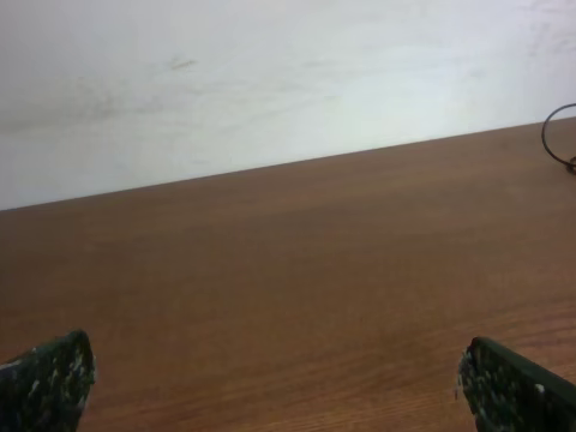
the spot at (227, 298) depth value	0.366 metres
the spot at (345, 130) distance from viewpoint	0.620 metres
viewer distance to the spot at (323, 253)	0.411 metres
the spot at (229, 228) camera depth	0.474 metres
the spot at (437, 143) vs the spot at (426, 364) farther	The spot at (437, 143)
